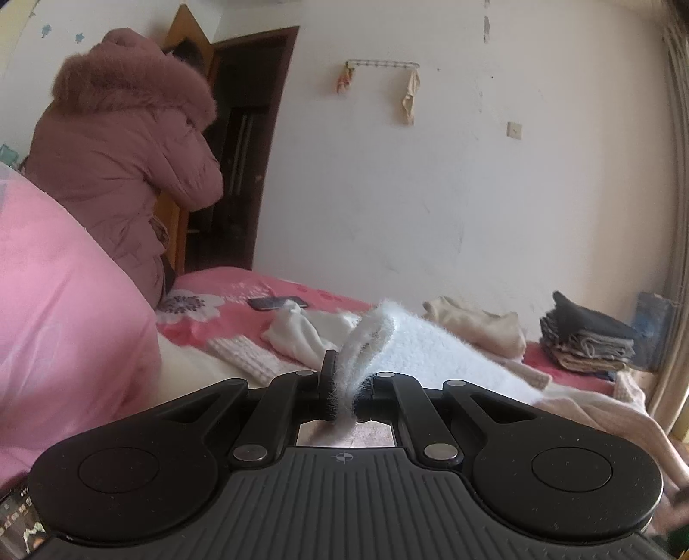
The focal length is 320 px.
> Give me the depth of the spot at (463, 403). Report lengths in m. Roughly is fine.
approximately 0.08 m
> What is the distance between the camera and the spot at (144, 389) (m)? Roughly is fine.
approximately 0.17 m
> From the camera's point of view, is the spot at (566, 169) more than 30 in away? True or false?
true
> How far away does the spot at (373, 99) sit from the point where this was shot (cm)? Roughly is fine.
approximately 161 cm
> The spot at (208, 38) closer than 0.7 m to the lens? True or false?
false
